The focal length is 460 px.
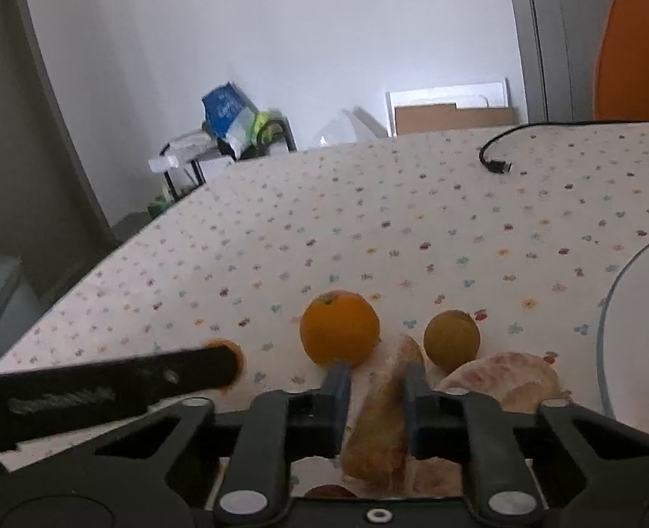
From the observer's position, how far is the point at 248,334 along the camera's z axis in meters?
0.274

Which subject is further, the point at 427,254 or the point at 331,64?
the point at 331,64

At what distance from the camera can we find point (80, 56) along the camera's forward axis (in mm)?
2159

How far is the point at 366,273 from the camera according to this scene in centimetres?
29.1

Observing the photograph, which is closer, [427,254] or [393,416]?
[393,416]

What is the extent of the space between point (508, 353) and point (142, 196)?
8.877ft

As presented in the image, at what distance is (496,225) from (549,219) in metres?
0.037

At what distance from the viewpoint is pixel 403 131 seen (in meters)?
1.664

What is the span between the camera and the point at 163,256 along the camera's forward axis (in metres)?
0.412

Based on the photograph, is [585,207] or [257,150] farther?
[257,150]

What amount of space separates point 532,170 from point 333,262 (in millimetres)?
183

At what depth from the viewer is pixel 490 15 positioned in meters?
1.353

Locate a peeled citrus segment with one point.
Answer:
(382, 409)

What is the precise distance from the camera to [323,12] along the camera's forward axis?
1588 millimetres

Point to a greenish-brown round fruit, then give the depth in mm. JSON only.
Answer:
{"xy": [450, 339], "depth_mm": 195}

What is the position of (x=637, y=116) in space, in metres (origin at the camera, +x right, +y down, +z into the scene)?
(0.391, -0.190, 0.462)

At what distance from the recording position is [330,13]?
5.184 feet

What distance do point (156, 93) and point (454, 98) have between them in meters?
1.467

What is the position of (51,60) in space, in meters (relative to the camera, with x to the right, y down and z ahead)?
(-1.718, -1.221, 2.256)
